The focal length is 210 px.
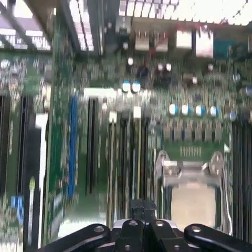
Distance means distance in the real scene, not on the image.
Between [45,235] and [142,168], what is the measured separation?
0.330 ft

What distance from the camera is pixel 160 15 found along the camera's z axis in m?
0.17

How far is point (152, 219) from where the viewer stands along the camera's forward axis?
0.433 ft

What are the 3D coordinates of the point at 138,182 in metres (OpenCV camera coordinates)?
(0.012, 0.053, 0.195)

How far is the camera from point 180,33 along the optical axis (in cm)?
18.3

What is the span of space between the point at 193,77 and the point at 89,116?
0.348 feet

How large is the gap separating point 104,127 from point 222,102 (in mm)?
121

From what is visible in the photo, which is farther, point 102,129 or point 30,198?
point 102,129

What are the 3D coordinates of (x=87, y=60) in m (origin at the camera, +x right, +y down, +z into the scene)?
(-0.037, -0.064, 0.203)

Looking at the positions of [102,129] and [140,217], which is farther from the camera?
[102,129]

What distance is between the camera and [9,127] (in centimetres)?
19.0

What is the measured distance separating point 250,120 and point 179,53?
93 mm

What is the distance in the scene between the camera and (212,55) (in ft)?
0.60

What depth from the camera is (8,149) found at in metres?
0.19

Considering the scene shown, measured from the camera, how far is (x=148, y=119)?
0.19 meters

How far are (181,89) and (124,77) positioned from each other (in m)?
0.06

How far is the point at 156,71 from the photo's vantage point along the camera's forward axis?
20.4cm

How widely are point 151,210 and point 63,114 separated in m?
0.09

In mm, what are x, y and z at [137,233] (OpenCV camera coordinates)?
(6, 55, 105)

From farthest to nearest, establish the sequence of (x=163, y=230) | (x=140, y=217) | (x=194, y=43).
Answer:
(x=194, y=43) → (x=140, y=217) → (x=163, y=230)

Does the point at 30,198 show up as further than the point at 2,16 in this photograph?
No

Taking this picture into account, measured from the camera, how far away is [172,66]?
20.7cm

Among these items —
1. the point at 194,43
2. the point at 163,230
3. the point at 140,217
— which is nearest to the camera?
the point at 163,230
